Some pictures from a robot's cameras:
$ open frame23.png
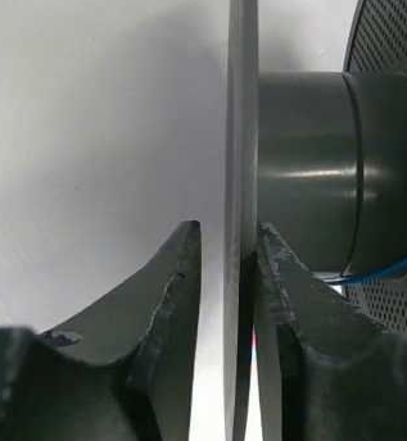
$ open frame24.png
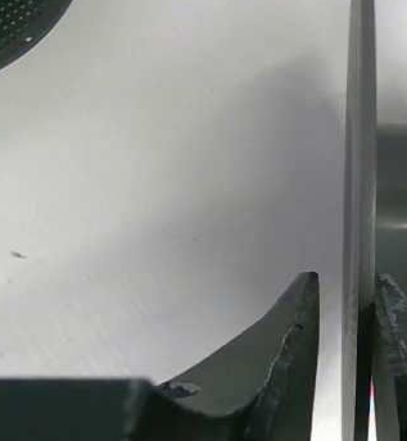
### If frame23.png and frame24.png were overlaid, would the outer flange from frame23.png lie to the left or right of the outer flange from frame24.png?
left

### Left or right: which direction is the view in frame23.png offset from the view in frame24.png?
right

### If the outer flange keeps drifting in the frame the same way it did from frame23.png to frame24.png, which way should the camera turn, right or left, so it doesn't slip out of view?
right

